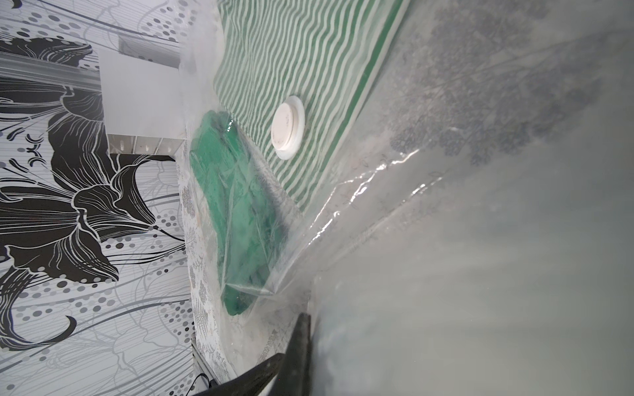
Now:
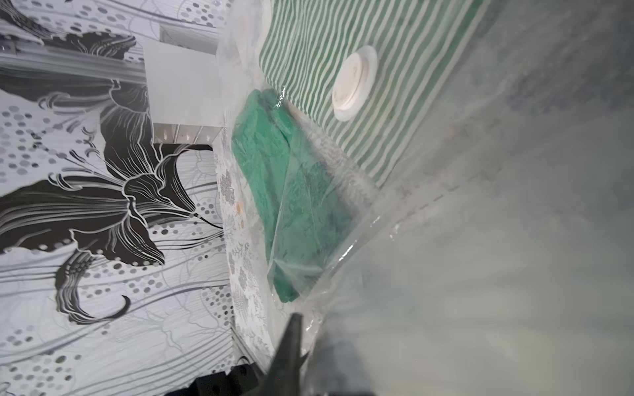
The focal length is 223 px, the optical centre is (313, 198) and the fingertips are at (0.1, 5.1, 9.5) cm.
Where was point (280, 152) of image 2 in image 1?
[231, 172]
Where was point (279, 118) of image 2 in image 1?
[229, 142]
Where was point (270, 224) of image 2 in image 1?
[223, 239]
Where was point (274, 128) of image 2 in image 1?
[226, 149]
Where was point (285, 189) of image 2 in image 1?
[235, 207]
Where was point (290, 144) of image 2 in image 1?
[239, 166]
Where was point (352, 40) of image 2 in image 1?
[286, 87]
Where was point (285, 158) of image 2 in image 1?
[235, 179]
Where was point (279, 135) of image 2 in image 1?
[230, 157]
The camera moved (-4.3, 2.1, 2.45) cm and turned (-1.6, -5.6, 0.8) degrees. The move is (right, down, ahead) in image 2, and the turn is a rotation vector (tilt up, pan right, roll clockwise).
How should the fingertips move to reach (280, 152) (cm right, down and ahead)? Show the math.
In image 1: (231, 172)
Lens distortion: small
With the camera's turn undone = (231, 172) rotated by (1.6, 5.6, -0.8) degrees = (254, 168)
Disparity in x = 254 - 280 = -26 px
Pixels from centre = 254 - 313 = -59 px
Depth = (focal length × move right - pixels from centre × move ahead) / disparity = (223 × (-4.3) - (-59) × 2.45) / (-26) = (-958.9 - (-144.55)) / (-26) = -814.35 / (-26) = 31.3 cm
Right of the camera ≈ -4.7 cm
Down from the camera ≈ -6.0 cm
From the fingertips = (right, down, depth) - fingertips = (-4.7, -6.0, 31.3) - (0.1, 5.1, 9.5) = (-4.8, -11.1, 21.8) cm
Between the fingers? no
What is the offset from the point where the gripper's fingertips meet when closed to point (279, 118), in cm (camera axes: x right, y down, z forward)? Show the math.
In image 1: (229, 142)
Lens distortion: small
With the camera's turn undone = (229, 142) rotated by (1.6, 5.6, -0.8) degrees = (252, 138)
Disparity in x = 252 - 279 = -27 px
Pixels from centre = 252 - 313 = -61 px
Depth = (focal length × move right - pixels from centre × move ahead) / disparity = (223 × (-4.3) - (-61) × 2.45) / (-27) = (-958.9 - (-149.45)) / (-27) = -809.45 / (-27) = 30.0 cm
Right of the camera ≈ -4.7 cm
Down from the camera ≈ -10.0 cm
From the fingertips = (right, down, depth) - fingertips = (-4.7, -10.0, 30.0) - (0.1, 5.1, 9.5) = (-4.8, -15.1, 20.5) cm
Between the fingers? no
